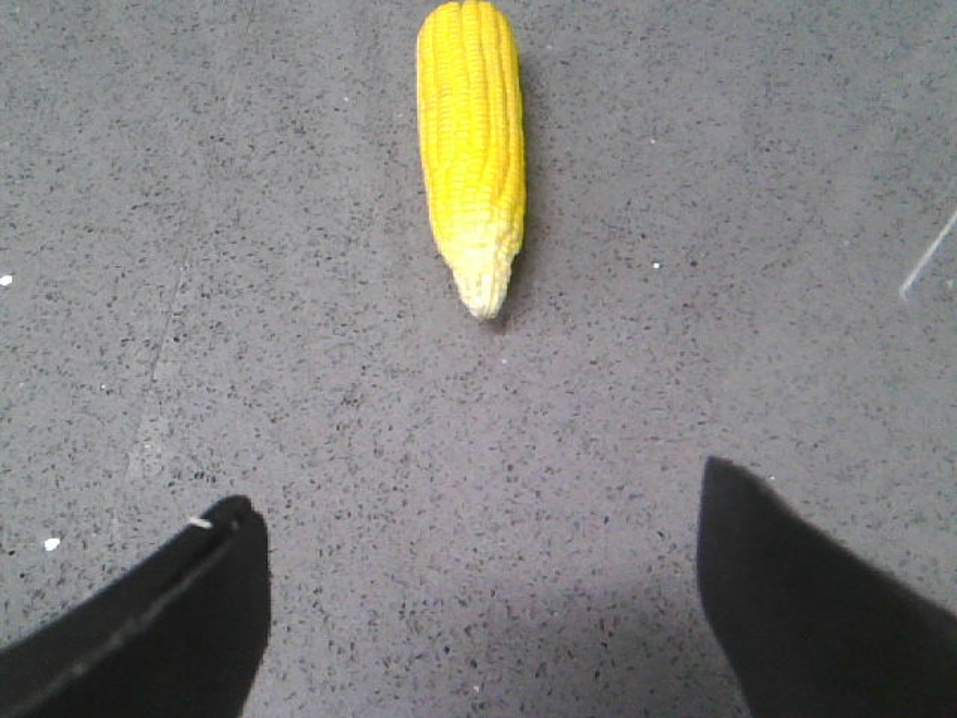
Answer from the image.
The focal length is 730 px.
To have my jaws aim straight at the corn located at [470, 93], which way in my camera view: up or down?
=> up
Tell me whether the jaws would still fall short of the corn located at [470, 93] once pushed 30 centimetres along their axis.
=> no
